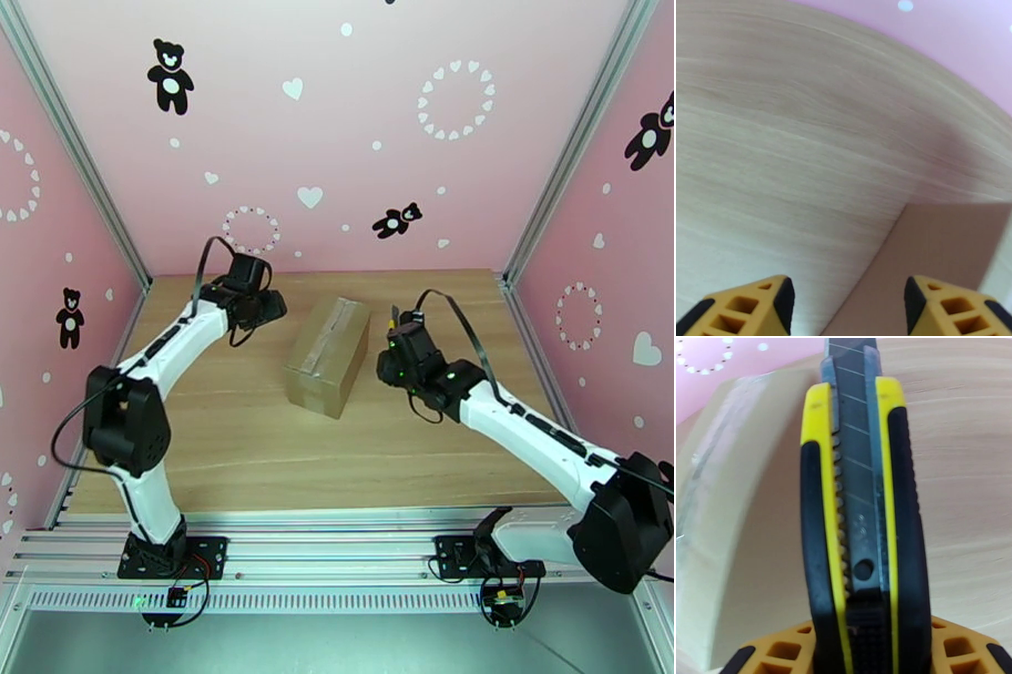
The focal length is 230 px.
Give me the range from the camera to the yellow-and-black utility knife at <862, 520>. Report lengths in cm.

6.3 cm

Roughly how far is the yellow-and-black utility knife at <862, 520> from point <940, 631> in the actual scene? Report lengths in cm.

5.0 cm

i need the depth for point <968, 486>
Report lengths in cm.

24.6 cm

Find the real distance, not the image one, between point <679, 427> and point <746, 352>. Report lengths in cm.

33.9 cm

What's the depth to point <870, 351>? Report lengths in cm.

6.9 cm

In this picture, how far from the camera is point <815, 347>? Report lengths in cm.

39.7 cm

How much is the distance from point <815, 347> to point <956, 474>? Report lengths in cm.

38.5 cm

